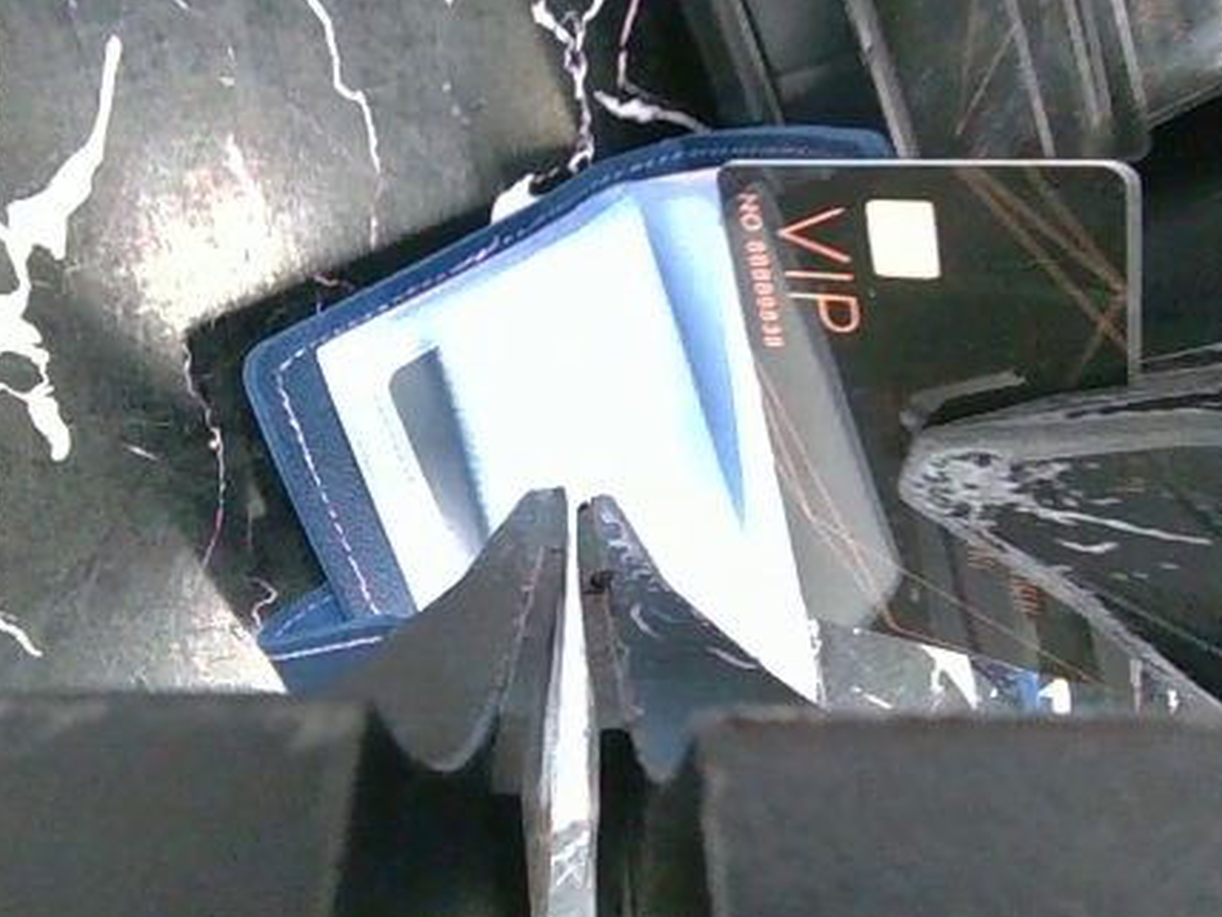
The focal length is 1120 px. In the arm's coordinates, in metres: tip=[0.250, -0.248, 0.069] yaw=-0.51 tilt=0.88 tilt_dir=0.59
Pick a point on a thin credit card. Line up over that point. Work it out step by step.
Thin credit card: pixel (917, 292)
Spot straight below the gripper: (414, 446)
Offset right in the image ≈ 0.042 m
Offset up in the image ≈ 0.030 m
Image right, in the arm's axes = (cos(yaw), sin(yaw)) = (cos(-0.51), sin(-0.51)) = (0.873, -0.488)
Image up, in the arm's axes = (-sin(yaw), cos(yaw)) = (0.488, 0.873)
Move = offset right * image right + offset up * image up = 0.042 * (0.873, -0.488) + 0.030 * (0.488, 0.873) = (0.051, 0.006) m
Goal = tip + move = (0.250, -0.248) + (0.051, 0.006) = (0.301, -0.242) m
Length of the move = sqrt(0.051^2 + 0.006^2) = 0.051 m
Lined up before the move (within 0.02 m)? 0.051 >= 0.02, so no
